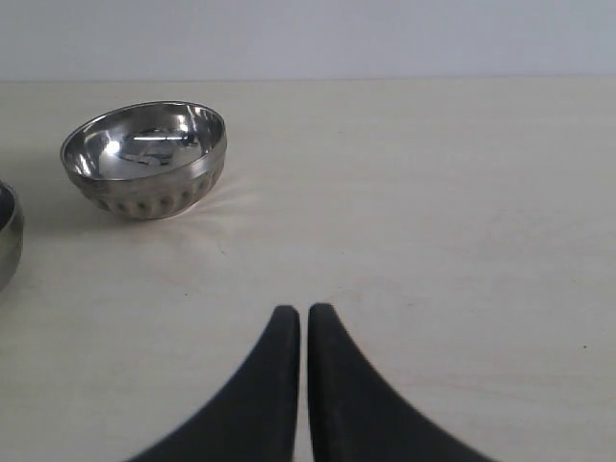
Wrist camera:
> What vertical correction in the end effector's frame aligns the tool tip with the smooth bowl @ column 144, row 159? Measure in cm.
down by 4.4 cm
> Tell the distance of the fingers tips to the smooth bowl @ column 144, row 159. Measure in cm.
39.5 cm
